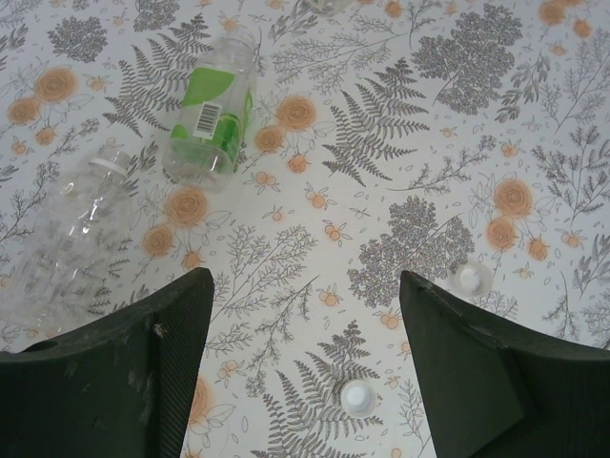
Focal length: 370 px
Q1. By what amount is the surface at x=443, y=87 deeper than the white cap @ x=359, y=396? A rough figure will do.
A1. 79 mm

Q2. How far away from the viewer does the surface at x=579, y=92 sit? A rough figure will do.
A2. 409 mm

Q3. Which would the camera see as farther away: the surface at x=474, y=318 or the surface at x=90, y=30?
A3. the surface at x=90, y=30

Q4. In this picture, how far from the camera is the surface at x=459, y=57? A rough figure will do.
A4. 413 mm

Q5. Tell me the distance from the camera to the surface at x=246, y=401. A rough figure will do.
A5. 322 mm

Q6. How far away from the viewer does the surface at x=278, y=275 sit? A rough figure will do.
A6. 349 mm

